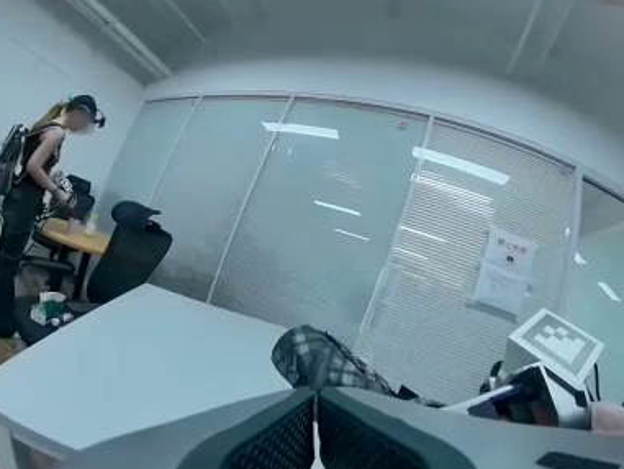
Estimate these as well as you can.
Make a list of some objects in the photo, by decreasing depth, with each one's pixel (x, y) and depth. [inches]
ceiling light: [470, 168]; 53.1 in
white paper sign: [500, 289]; 47.8 in
white paper sign: [513, 253]; 47.8 in
black office chair: [136, 246]; 44.5 in

